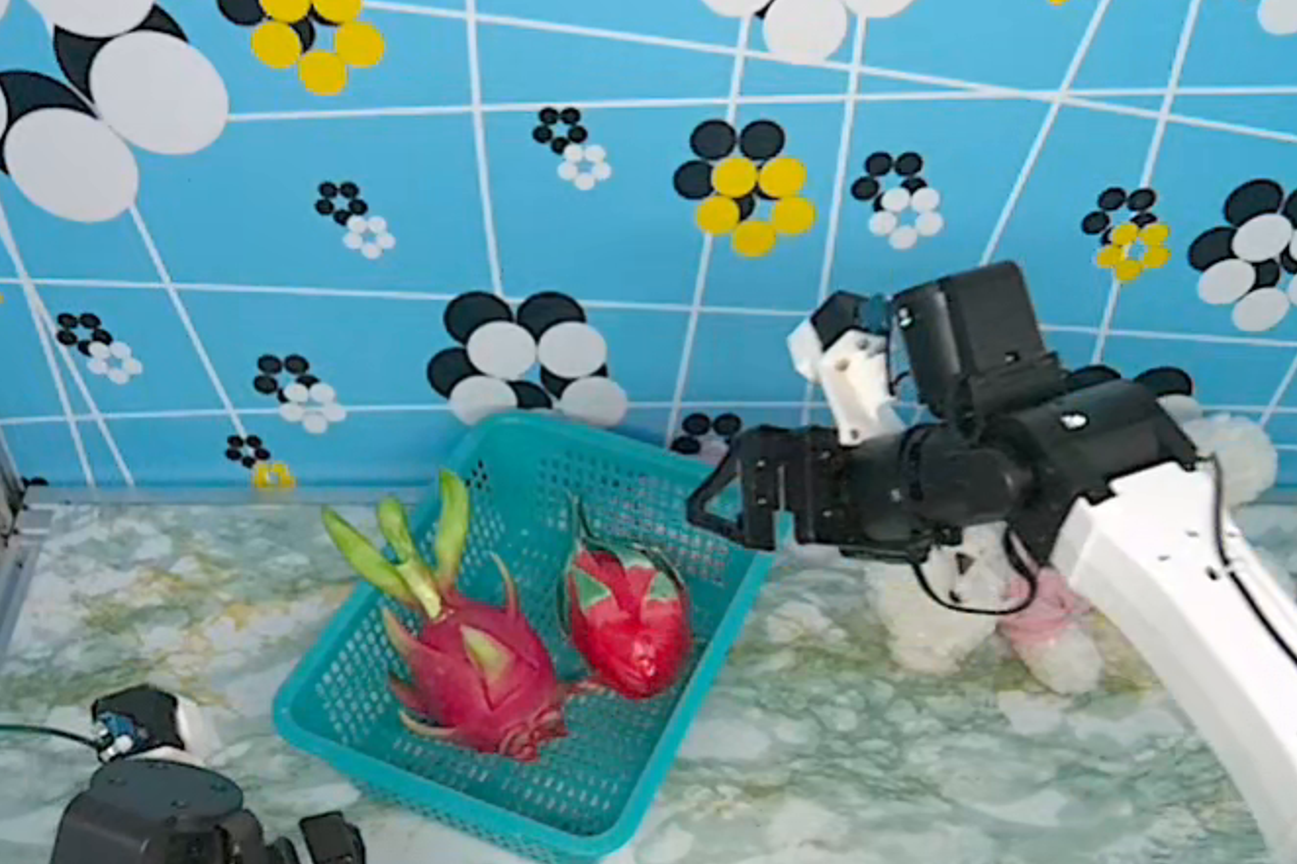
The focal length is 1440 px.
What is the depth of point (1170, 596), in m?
0.597
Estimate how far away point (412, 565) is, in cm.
100.3
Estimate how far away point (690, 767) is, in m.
1.058
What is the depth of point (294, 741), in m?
0.947
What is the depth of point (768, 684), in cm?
110.7
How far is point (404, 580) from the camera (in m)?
1.008
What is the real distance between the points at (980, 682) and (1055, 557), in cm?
46.4
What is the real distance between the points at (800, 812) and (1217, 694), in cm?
47.8
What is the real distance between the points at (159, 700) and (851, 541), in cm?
37.4
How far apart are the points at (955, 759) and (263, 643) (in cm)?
53.5
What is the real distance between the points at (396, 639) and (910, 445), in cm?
40.0
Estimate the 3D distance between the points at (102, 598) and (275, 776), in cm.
23.8
